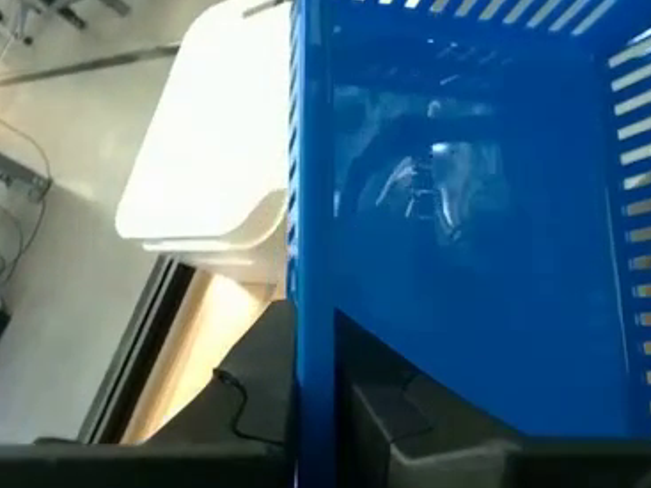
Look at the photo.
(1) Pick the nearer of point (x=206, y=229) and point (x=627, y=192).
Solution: Point (x=627, y=192).
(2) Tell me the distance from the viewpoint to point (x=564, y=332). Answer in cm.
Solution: 21.0 cm.
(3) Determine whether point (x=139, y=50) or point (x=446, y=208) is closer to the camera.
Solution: Point (x=446, y=208).
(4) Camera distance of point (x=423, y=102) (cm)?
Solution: 21.4 cm.
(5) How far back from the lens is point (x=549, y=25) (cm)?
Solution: 22.7 cm.
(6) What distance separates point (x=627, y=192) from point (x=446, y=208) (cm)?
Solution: 6.9 cm.
